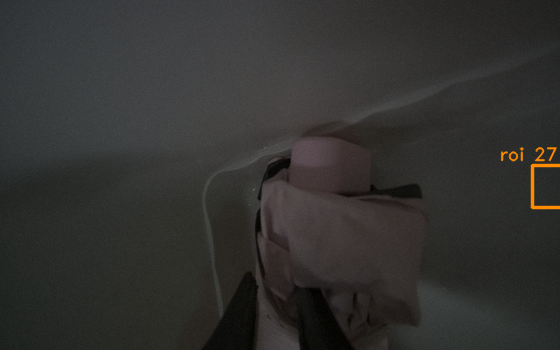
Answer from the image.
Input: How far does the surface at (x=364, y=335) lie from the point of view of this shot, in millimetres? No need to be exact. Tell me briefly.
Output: I'd estimate 83 millimetres.
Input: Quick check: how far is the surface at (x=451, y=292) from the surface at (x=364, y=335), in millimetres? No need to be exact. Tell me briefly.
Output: About 66 millimetres apart.
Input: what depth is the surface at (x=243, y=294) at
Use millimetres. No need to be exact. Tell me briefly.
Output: Depth: 78 millimetres.
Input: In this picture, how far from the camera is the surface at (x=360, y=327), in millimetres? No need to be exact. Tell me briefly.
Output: 82 millimetres, roughly.
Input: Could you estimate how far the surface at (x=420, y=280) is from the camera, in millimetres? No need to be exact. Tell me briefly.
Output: Roughly 115 millimetres.
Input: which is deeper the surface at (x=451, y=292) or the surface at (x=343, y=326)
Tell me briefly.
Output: I'd go with the surface at (x=451, y=292).
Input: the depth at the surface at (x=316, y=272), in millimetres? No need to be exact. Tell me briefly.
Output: That's 78 millimetres.
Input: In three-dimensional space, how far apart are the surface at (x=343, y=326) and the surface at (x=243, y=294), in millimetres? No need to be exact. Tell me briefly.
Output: approx 43 millimetres
